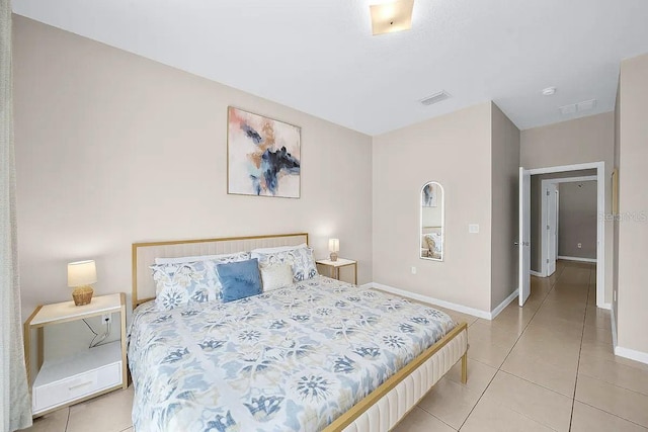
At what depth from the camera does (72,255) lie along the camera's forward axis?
2135mm

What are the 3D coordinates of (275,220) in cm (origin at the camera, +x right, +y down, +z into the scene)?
(-65, 5, 348)

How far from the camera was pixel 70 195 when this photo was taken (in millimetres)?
2137

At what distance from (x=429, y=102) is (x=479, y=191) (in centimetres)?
138

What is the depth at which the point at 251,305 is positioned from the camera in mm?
2291

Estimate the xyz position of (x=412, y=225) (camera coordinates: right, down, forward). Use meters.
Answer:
(1.49, 0.15, 4.30)

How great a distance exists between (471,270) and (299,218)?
8.33 ft

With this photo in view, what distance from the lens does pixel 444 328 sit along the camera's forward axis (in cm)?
203

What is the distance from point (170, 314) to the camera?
208cm

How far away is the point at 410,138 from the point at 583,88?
206 cm

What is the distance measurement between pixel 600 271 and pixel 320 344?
15.3 ft

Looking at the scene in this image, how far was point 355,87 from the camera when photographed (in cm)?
302

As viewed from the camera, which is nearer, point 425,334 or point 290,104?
point 425,334

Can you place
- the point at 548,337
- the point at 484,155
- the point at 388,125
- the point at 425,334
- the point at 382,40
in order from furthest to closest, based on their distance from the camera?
the point at 388,125, the point at 484,155, the point at 548,337, the point at 382,40, the point at 425,334

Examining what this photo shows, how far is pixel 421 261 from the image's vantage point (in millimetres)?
4176

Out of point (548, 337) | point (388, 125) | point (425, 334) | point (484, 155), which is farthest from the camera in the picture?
point (388, 125)

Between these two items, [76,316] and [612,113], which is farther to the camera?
[612,113]

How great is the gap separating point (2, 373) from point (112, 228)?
123 cm

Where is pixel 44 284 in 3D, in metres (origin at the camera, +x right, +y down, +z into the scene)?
(-2.23, 0.55, 2.04)

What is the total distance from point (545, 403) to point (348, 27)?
10.6 ft

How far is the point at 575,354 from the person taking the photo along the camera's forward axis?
101 inches

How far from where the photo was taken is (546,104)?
11.3 feet

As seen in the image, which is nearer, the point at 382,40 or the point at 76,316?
the point at 76,316
